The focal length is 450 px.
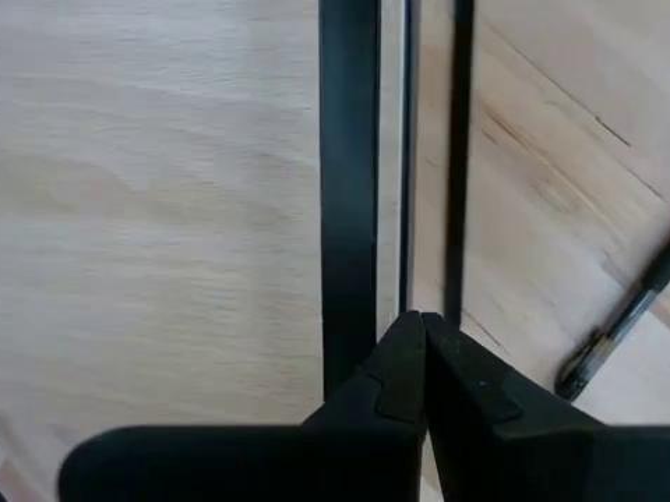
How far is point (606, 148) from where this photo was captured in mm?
211

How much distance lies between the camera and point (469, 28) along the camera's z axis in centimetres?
22.8

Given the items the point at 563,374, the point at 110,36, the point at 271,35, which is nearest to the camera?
the point at 563,374

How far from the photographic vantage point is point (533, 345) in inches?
9.63

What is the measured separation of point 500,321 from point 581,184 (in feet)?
0.283

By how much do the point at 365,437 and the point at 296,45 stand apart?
276mm

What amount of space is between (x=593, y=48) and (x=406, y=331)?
196 mm

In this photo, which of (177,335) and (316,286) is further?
(177,335)

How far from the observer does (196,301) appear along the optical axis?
0.347 meters

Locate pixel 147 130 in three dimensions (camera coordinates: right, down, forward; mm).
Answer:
(-132, -86, 335)

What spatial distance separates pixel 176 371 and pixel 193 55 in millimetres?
236

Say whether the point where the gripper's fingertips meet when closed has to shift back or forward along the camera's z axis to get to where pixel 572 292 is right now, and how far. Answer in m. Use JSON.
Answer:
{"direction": "forward", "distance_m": 0.123}

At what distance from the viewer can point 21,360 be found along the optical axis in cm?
45.6

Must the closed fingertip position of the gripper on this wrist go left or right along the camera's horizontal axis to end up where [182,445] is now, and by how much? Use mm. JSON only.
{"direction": "left", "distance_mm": 33}

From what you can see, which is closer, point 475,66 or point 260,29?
point 475,66

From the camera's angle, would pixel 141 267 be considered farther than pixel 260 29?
Yes

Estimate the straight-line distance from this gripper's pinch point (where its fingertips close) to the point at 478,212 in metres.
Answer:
0.154

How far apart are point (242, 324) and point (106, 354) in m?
0.149

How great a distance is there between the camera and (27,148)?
1.289 feet

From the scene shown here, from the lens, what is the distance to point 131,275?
370mm

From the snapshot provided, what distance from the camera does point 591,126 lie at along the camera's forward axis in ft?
0.696

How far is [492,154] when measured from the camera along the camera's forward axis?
0.772ft

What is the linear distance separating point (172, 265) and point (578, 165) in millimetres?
283

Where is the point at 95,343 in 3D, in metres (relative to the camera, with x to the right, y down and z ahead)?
(-0.203, 0.079, 0.405)

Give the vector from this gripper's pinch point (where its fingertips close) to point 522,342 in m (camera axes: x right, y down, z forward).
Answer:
(0.085, 0.033, 0.140)

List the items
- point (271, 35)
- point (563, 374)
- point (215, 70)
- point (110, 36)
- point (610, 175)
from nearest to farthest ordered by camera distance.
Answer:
1. point (610, 175)
2. point (563, 374)
3. point (271, 35)
4. point (215, 70)
5. point (110, 36)

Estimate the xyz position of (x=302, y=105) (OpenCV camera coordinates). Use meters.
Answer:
(-0.019, -0.089, 0.279)
